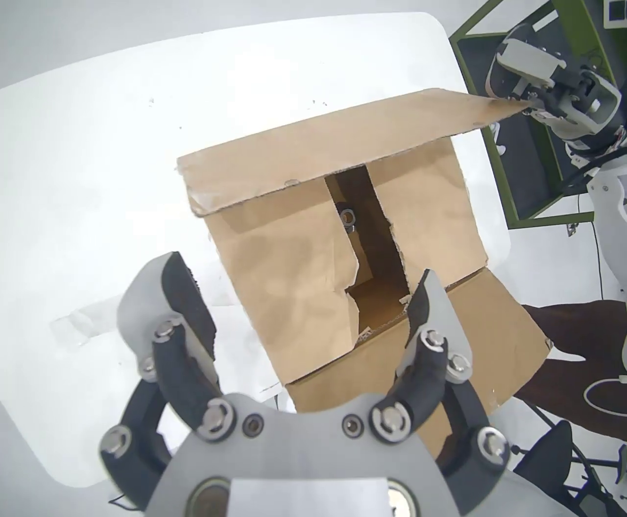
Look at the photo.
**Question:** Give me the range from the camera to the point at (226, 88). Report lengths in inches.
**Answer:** 14.2 inches.

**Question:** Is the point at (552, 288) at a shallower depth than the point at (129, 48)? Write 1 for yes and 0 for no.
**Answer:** 0

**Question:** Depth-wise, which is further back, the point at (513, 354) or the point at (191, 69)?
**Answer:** The point at (191, 69).

